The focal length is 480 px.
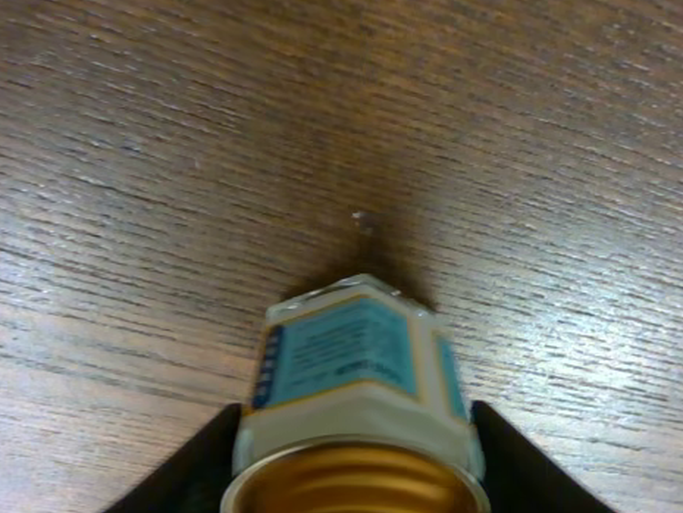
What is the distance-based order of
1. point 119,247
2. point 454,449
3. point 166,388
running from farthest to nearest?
point 166,388
point 119,247
point 454,449

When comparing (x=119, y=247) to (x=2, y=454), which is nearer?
(x=119, y=247)

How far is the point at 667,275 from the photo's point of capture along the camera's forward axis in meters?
0.100

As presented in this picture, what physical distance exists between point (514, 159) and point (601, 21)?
0.026 metres

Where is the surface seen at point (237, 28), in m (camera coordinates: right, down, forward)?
(-0.017, -0.037, 0.078)

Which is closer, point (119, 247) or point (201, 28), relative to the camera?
point (201, 28)

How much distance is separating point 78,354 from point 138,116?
0.206ft

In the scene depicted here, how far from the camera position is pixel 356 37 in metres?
0.078

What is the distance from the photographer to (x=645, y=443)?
12.9 cm

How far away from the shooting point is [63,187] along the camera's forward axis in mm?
93

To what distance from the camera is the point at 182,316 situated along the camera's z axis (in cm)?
10.9

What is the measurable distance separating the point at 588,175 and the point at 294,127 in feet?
0.184

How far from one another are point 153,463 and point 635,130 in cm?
14.5

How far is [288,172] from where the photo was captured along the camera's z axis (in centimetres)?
9.0

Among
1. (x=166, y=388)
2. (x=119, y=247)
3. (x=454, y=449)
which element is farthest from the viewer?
(x=166, y=388)

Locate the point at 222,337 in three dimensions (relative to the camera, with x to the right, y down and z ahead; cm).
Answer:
(-2.7, 1.9, 11.2)

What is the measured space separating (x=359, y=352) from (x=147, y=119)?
5.5cm

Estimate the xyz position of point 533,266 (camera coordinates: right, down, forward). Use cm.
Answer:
(4.1, 0.2, 10.0)

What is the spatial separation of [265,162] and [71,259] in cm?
4.8

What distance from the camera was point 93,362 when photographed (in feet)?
0.383

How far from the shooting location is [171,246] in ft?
0.325

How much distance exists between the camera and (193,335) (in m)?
0.111

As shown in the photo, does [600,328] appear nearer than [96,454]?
Yes
